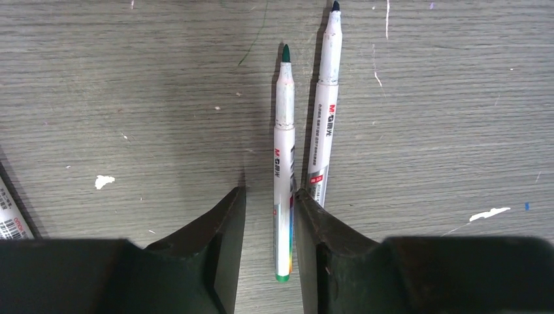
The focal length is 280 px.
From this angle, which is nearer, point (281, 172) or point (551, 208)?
point (281, 172)

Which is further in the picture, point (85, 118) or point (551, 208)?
point (551, 208)

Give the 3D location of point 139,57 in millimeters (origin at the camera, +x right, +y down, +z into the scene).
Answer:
(-56, -43, 117)

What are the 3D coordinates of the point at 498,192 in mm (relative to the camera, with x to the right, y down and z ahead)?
(144, 20, 179)

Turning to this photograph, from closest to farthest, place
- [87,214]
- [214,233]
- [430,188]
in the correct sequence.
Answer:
[214,233] → [87,214] → [430,188]

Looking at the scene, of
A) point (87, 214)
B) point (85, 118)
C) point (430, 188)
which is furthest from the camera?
point (430, 188)

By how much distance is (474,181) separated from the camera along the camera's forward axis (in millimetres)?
172

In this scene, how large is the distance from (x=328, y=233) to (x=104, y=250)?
0.064 meters

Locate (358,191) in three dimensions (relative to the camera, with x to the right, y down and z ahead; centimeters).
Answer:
(4.9, 1.8, 16.3)

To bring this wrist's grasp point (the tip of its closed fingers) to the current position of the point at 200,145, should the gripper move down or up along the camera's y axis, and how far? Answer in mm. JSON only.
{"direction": "up", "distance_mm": 25}

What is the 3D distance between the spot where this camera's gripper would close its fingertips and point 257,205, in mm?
12

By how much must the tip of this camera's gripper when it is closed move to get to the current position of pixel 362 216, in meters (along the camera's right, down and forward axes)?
(0.057, 0.016, 0.022)

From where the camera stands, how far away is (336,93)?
127mm

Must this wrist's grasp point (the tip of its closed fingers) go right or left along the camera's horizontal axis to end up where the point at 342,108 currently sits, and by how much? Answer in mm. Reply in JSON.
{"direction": "right", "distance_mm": 37}

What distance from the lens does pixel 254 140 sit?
0.459ft

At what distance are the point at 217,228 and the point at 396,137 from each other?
0.109 m

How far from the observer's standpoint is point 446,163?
16.3 cm

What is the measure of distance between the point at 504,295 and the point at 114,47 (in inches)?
5.38

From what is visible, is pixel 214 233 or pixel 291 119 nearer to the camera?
pixel 214 233

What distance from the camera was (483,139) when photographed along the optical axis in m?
0.159

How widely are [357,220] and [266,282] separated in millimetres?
72

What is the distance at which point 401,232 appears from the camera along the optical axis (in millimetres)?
182

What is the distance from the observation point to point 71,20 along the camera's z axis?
10.8cm

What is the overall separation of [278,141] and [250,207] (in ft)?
0.145

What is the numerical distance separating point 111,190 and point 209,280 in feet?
0.328

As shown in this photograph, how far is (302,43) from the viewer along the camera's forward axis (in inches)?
4.85

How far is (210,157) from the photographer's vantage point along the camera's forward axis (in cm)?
14.1
